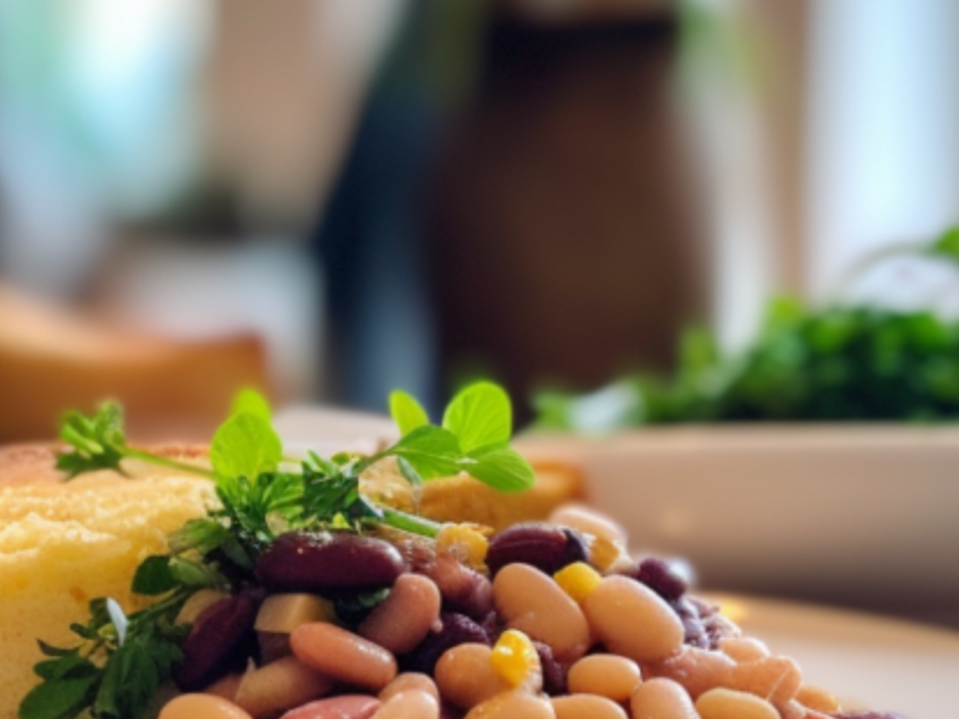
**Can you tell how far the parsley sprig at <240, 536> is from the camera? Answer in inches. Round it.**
Somewhere near 17 inches.

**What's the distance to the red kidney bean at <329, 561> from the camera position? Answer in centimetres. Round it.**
Approximately 42 centimetres.

